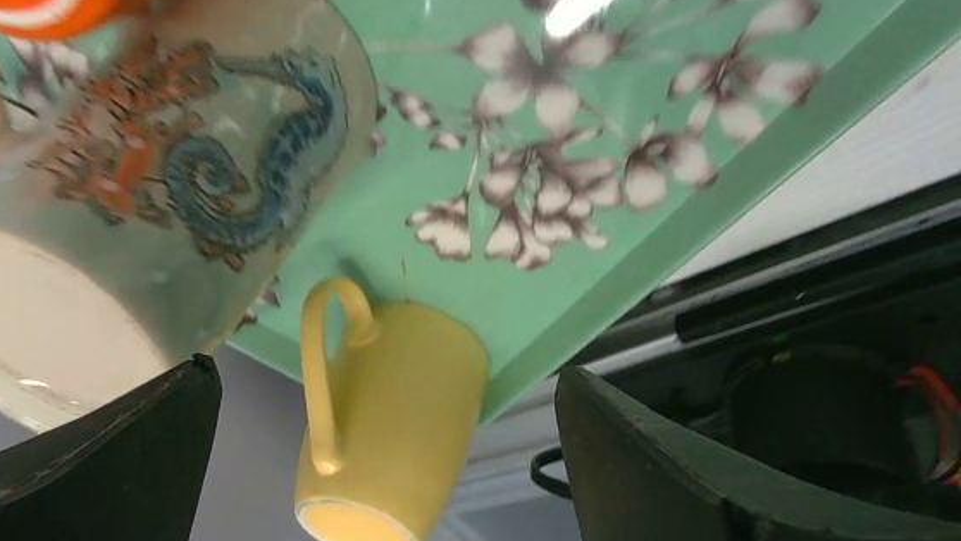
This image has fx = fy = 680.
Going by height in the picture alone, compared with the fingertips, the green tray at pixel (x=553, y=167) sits higher.
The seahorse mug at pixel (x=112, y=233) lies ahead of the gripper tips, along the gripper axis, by 28 mm.
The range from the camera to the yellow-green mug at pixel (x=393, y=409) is 296 mm.
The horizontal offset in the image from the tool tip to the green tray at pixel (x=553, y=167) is 59 mm to the right.
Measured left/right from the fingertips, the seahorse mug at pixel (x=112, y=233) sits 63 mm to the left.
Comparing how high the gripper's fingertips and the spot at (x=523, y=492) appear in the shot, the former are higher.
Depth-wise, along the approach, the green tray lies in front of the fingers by 120 mm.
